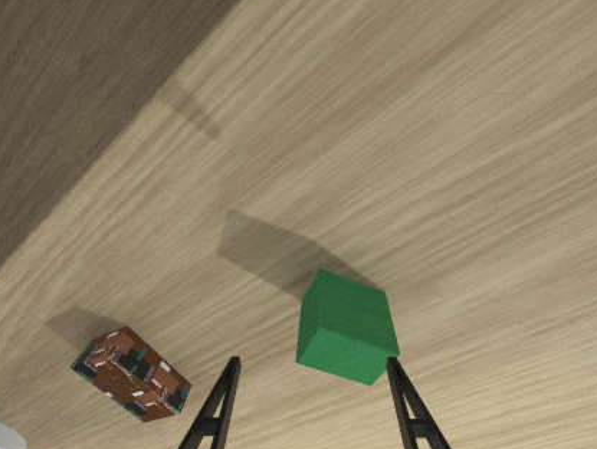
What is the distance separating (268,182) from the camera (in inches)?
6.75

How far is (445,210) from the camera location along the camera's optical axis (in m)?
0.171

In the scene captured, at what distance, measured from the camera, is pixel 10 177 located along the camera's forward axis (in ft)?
3.949

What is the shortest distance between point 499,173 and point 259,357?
213 mm

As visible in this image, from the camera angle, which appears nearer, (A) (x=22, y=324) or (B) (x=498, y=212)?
(B) (x=498, y=212)

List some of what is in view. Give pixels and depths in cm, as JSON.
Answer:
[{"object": "box", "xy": [133, 374], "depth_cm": 22.7}, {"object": "block", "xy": [345, 328], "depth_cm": 16.0}]

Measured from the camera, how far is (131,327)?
24.0 cm

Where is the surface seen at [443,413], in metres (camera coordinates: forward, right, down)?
(0.264, 0.132, 0.172)

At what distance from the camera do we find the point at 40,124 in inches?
42.97

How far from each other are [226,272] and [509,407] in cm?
26.9

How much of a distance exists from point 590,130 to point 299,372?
0.244 m

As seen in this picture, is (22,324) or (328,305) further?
(22,324)

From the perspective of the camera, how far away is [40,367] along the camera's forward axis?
277 mm

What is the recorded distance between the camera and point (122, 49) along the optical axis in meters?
0.957

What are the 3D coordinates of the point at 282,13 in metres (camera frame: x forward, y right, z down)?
(0.134, -0.006, -0.090)

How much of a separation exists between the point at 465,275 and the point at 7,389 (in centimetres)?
42.7

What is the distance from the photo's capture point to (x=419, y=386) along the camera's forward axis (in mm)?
248
